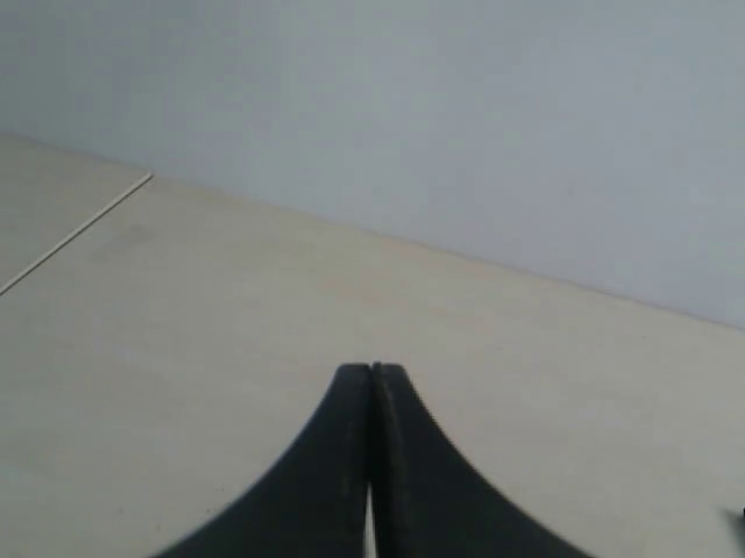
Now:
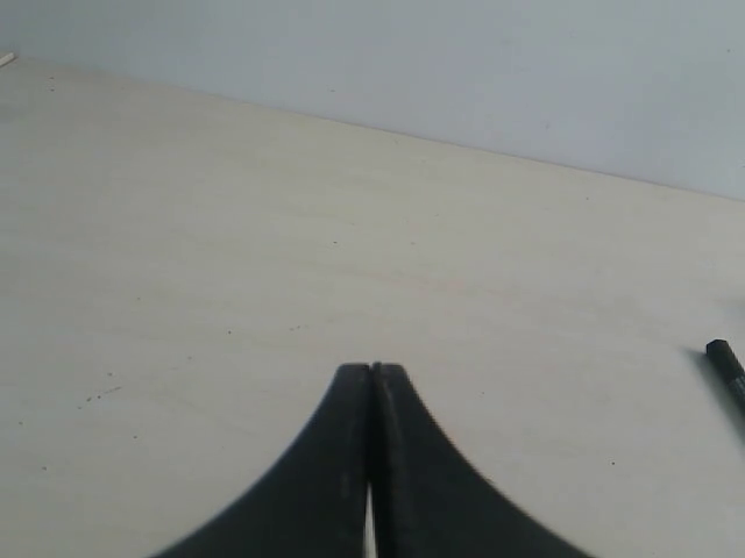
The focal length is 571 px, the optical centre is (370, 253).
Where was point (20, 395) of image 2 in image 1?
[163, 502]
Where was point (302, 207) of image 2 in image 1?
[385, 332]
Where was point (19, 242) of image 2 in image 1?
[163, 358]
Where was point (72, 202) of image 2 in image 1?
[203, 321]
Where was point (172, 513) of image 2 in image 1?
out of view
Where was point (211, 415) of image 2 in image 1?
hidden
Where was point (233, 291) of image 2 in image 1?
hidden
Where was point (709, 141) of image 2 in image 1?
out of view
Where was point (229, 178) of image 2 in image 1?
[326, 299]
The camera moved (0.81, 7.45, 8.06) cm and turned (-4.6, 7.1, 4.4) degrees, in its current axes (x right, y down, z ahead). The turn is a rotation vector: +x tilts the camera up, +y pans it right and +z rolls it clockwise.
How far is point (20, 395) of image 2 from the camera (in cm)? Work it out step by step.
In image 1: (163, 502)
Lens distortion: small
Corrected for the turn = (163, 502) rotated by (4.6, -7.1, -4.4) degrees = (106, 478)
Shift in x = 106 - 20 = 86 px
Pixels from centre = 106 - 370 = -264 px
Depth = (focal length × move right - pixels from centre × move ahead) / shift = (571 × 0.81 - (-264) × 8.06) / 86 = (462.51 - (-2127.84)) / 86 = 2590.35 / 86 = 30.1 cm
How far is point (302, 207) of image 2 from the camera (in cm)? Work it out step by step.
In image 1: (385, 332)
Lens distortion: small
Corrected for the turn = (385, 332) rotated by (4.6, -7.1, -4.4) degrees = (319, 287)
Shift in y = 287 - 207 = 80 px
Pixels from centre = 287 - 253 = 34 px
Depth = (focal length × move down - pixels from centre × move ahead) / shift = (571 × 7.45 - 34 × 8.06) / 80 = (4253.95 - 274.04) / 80 = 3979.91 / 80 = 49.7 cm
